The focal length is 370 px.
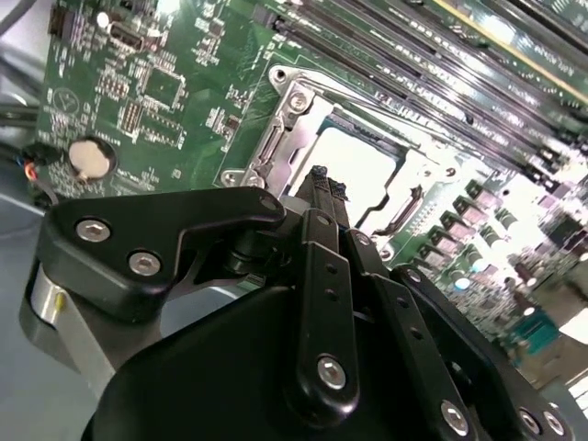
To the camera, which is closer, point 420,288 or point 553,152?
point 420,288

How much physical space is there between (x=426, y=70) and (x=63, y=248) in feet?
0.49

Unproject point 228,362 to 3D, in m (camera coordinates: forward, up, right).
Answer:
(0.064, -0.025, -0.011)

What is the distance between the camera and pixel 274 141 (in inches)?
6.65

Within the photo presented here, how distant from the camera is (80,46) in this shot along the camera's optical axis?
15.9 cm

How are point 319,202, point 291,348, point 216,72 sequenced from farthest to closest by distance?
point 216,72 > point 319,202 > point 291,348

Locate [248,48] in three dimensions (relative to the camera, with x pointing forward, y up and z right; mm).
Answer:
(156, 73, -19)

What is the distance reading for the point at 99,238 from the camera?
7.0 centimetres

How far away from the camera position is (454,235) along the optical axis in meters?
0.19

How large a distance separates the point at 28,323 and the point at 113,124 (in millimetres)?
122

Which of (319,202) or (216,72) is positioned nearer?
(319,202)

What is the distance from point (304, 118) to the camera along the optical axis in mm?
163

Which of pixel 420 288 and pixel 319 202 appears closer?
pixel 420 288

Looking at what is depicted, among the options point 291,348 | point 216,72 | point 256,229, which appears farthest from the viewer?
point 216,72

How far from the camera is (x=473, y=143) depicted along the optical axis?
16.9 centimetres

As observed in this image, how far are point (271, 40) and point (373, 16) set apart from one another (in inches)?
1.68

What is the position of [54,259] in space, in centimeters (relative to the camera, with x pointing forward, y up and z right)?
(6.8, -0.8, -4.5)

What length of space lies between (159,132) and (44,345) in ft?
0.39

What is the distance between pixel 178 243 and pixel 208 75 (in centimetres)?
10.9

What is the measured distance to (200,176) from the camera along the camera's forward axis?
0.19 m

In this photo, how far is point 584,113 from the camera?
0.16 m

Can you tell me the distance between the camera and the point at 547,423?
79mm

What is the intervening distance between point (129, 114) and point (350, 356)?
0.16 m
